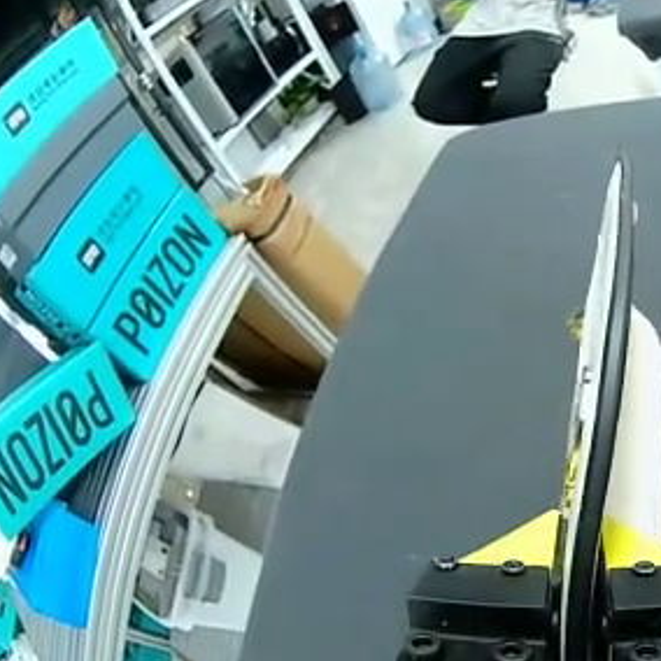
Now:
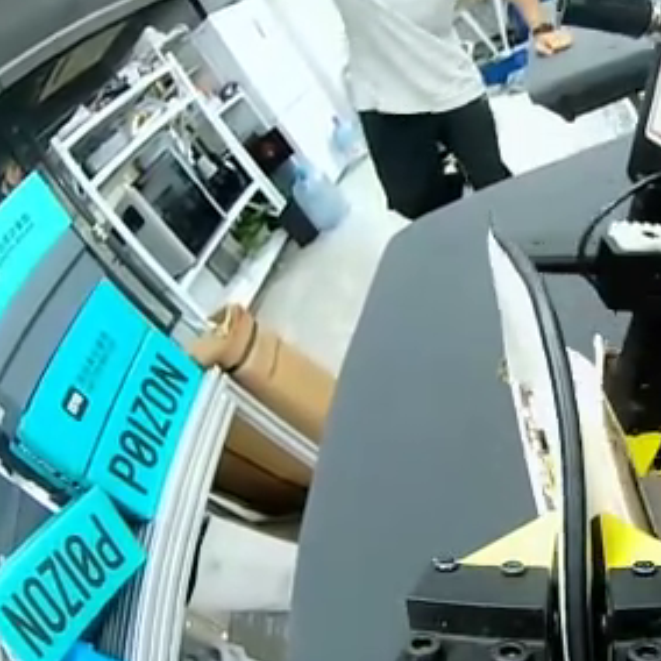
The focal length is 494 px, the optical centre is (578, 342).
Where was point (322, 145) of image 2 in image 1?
[388, 27]
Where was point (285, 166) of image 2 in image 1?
[346, 41]
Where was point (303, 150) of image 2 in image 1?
[369, 29]
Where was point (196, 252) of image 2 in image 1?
[240, 112]
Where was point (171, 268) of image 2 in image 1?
[211, 125]
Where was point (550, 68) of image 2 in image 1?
[644, 4]
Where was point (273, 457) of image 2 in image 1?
[282, 333]
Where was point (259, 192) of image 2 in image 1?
[316, 62]
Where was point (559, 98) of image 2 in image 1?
[646, 36]
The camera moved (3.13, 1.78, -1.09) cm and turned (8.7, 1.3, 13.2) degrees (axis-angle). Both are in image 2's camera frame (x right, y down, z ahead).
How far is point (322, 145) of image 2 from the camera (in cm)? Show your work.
Match in image 1: (388, 27)
Lens distortion: too large to triangulate
Estimated depth ≈ 367.7 cm
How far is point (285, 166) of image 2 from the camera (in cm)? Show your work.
Match in image 1: (346, 41)
Lens distortion: too large to triangulate
Estimated depth ≈ 323.0 cm
